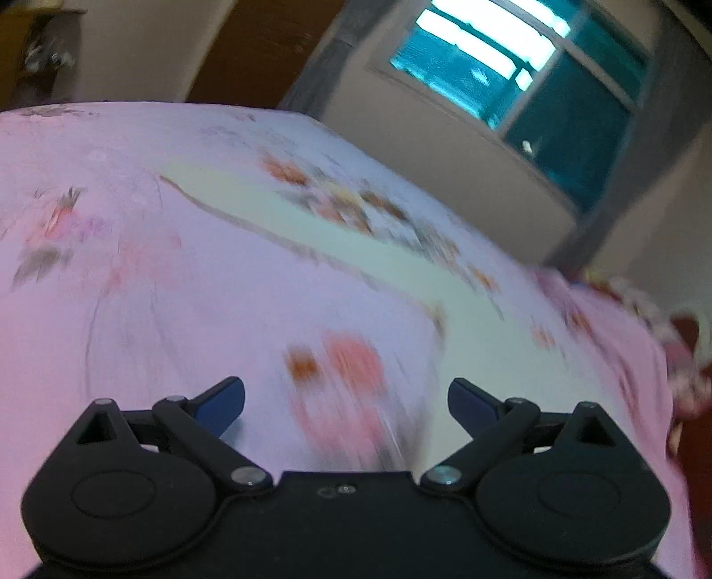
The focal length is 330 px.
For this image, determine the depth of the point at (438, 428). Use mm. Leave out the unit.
265
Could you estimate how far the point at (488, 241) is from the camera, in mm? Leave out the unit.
1126
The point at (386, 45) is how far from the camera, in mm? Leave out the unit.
1471
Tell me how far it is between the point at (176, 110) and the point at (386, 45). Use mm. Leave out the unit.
1548
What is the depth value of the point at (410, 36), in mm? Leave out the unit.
1459
